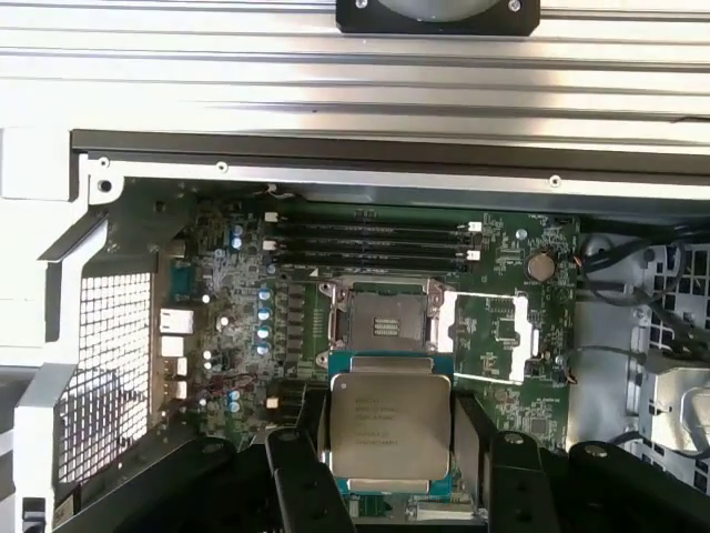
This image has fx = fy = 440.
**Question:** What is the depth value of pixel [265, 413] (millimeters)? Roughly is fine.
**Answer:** 327 mm.

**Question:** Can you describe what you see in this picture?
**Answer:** I see my black gripper holding a processor over an open computer case, with a green motherboard, an empty-looking CPU socket and dark memory slots inside.

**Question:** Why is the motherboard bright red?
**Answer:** It isn't red; it's green.

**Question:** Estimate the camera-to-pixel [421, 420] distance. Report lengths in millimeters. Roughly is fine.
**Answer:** 156 mm.

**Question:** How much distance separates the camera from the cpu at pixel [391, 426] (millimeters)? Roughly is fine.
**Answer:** 157 mm.

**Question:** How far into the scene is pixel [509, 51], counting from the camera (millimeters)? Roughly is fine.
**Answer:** 181 mm.

